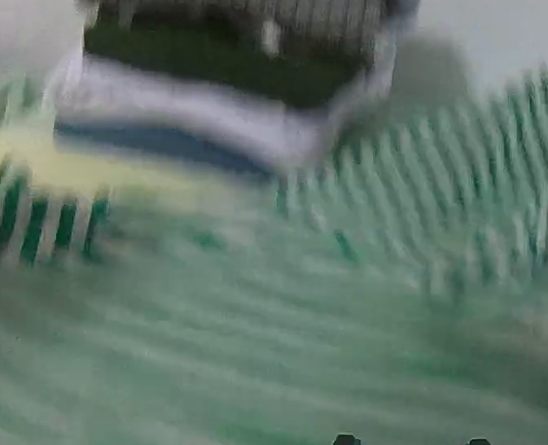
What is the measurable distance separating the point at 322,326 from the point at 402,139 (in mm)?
139

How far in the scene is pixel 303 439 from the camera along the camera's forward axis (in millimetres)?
208

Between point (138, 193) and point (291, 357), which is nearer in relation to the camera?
point (291, 357)

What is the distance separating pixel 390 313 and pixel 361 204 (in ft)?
0.30

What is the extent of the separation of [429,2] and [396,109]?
0.11 m

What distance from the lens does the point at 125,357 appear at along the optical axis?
0.26 m

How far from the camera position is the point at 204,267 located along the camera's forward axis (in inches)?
12.49

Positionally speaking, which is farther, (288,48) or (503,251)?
(288,48)

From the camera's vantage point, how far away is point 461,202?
34.8 cm

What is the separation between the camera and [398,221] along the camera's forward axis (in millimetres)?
347

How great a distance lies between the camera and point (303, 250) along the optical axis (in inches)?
13.01

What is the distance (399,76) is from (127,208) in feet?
1.04

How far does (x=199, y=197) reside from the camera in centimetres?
40.9

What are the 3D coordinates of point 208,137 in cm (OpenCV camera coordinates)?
(-4.6, -5.8, 41.4)

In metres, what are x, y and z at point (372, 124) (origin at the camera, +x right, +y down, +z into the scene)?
(0.082, -0.085, 0.514)

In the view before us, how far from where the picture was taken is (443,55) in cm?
54.1

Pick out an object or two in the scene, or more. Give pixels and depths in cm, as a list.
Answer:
- striped shirt (256, 336): 27.3 cm

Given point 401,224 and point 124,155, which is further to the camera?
point 124,155
